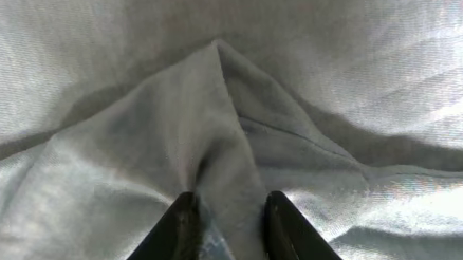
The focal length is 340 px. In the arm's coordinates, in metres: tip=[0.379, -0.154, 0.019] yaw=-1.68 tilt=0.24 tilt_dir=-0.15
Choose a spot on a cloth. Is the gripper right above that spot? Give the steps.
Cloth: pixel (50, 215)
Going straight down, the gripper lands at: (228, 209)
Error right in the picture ≈ -0.065 m
Error up in the picture ≈ -0.017 m
Picture right, in the arm's axes = (cos(yaw), sin(yaw)) = (cos(-1.68), sin(-1.68)) = (-0.109, -0.994)
Picture up, in the arm's axes = (-sin(yaw), cos(yaw)) = (0.994, -0.109)
Move = error right · picture right + error up · picture up = -0.065 · (-0.109, -0.994) + (-0.017) · (0.994, -0.109) = (-0.010, 0.066) m
New position = tip + move = (0.379, -0.154) + (-0.010, 0.066) = (0.369, -0.088) m
Length of the move = √((-0.010)² + 0.066²) = 0.067 m
Lined up (within 0.02 m)? 0.067 ≥ 0.02, so no
